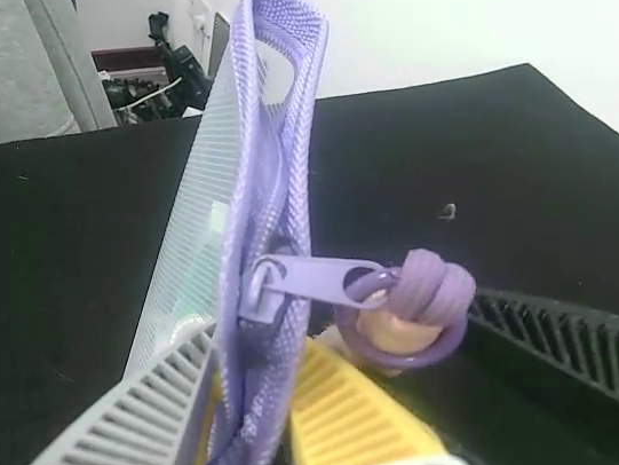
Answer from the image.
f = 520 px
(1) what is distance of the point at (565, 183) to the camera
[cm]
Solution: 42.5 centimetres, roughly.
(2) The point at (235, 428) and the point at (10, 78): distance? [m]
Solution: Straight line: 0.435 metres.
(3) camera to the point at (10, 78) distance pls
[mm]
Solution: That's 434 millimetres.
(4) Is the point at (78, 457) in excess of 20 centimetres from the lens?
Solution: No.
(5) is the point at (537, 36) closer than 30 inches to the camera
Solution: Yes.
